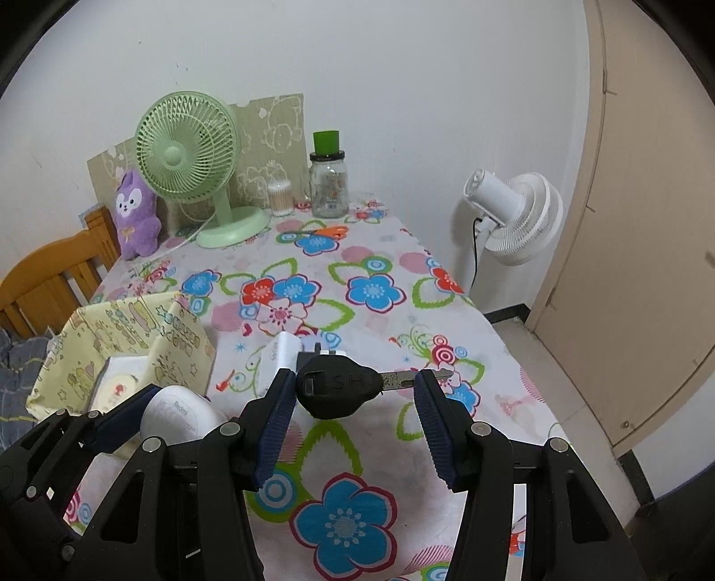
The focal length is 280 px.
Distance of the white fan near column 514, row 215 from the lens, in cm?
60.8 centimeters
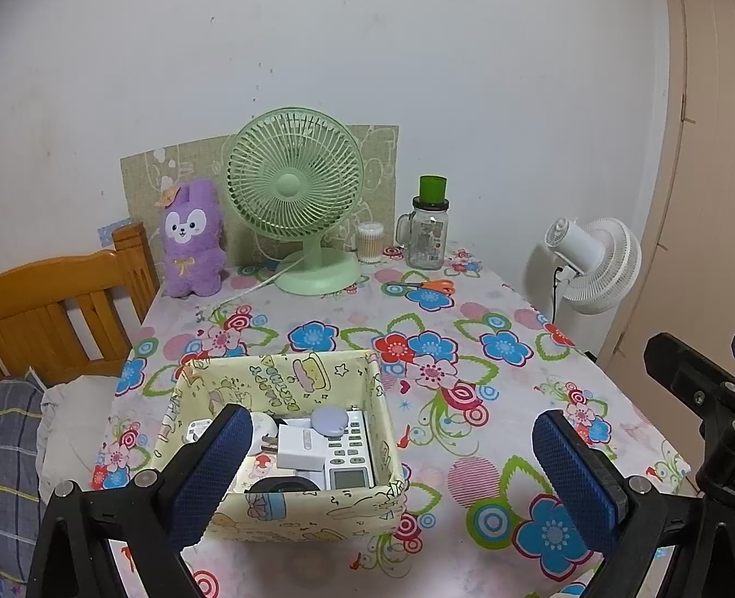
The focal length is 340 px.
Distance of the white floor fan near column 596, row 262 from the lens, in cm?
74.3 centimeters
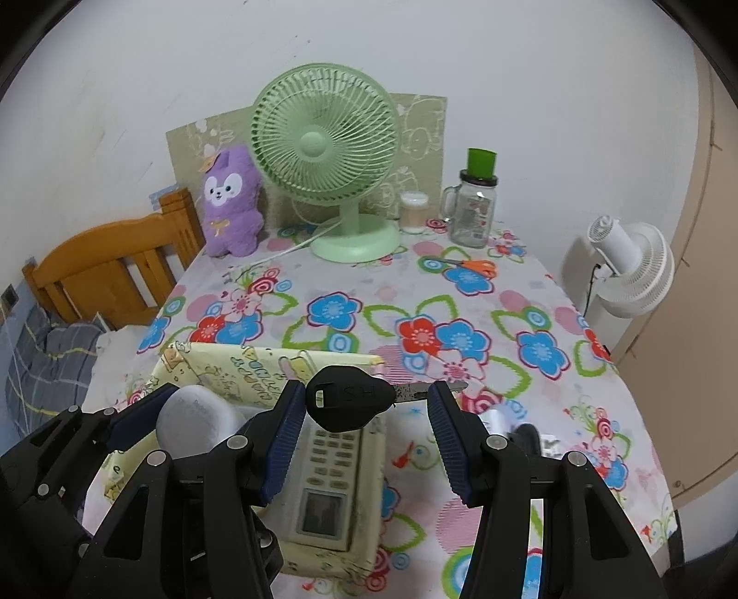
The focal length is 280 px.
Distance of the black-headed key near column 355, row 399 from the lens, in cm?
11.7 centimeters
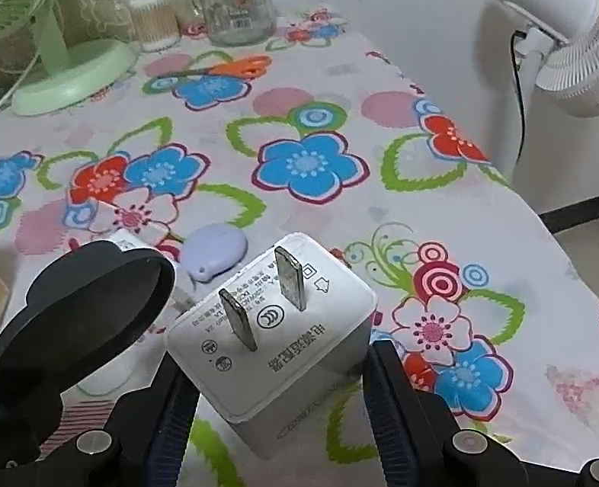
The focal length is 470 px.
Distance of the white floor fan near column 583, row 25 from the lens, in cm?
52.1 centimeters
